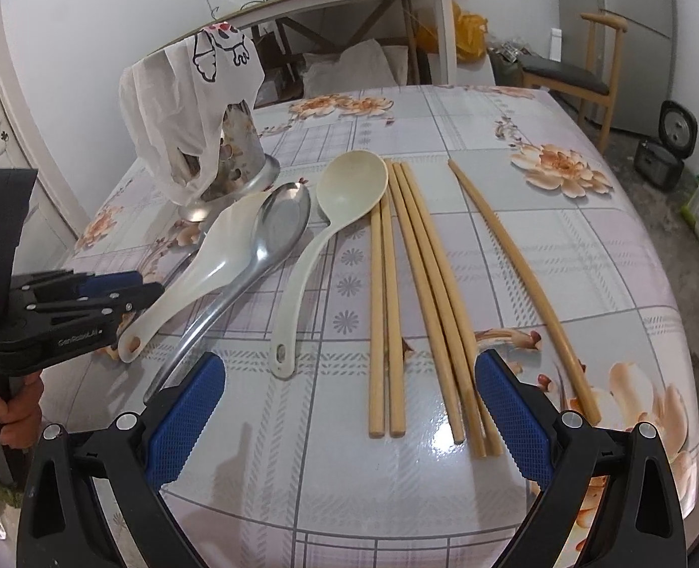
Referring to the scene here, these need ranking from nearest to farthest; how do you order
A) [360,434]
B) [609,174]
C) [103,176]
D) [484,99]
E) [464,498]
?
1. [464,498]
2. [360,434]
3. [609,174]
4. [484,99]
5. [103,176]

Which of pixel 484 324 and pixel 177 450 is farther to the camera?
pixel 484 324

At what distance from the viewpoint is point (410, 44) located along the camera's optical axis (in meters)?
1.232

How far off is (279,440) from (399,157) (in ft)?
0.845

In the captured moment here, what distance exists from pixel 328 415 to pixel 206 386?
64 mm

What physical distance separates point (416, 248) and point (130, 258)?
0.907 ft

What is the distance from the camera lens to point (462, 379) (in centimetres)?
13.2

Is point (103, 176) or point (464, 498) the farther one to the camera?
point (103, 176)

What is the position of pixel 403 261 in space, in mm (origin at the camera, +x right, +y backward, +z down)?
(34, -192, -14)

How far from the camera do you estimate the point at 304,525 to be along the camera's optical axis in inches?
4.06

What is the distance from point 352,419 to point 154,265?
0.733 feet

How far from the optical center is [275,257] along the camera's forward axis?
203 millimetres

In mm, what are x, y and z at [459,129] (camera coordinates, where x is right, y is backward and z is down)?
(123, -301, -172)

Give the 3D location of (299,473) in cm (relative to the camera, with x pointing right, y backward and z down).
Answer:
(-2.3, -12.0, 8.6)

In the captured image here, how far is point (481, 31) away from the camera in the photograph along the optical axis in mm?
1178

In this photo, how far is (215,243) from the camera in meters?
0.209

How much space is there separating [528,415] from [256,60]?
12.68 inches

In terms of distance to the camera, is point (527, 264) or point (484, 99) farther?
point (484, 99)

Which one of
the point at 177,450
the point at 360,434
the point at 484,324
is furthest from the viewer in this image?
the point at 484,324

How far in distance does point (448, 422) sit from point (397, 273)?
95 millimetres

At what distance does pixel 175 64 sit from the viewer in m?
0.160

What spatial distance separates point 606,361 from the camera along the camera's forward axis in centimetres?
11.9

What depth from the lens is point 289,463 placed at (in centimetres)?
12.4
